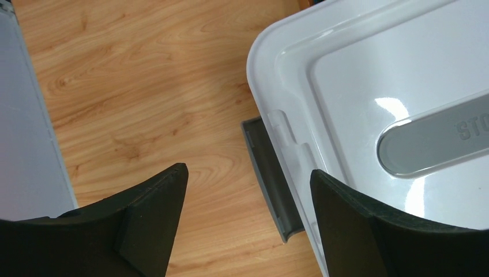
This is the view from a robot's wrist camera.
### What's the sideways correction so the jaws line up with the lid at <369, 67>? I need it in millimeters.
Maybe 79 millimeters to the right.

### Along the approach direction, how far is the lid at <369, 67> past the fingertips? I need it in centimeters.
Still 6.1 centimeters.

